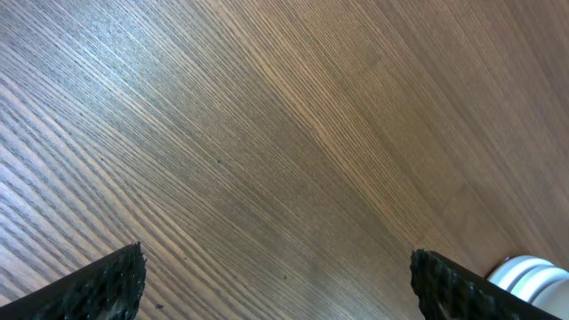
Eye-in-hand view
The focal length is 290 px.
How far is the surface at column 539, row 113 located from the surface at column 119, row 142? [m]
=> 0.449 m
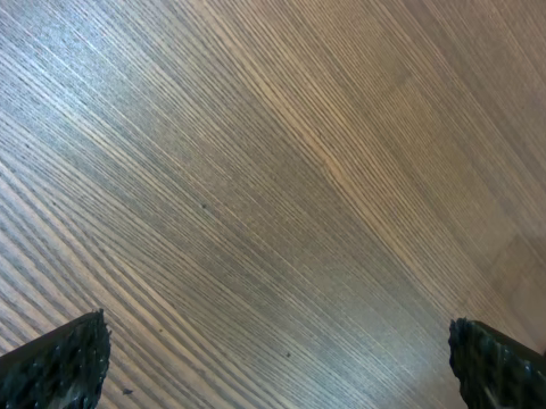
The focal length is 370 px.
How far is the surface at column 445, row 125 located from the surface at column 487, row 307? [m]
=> 0.150 m
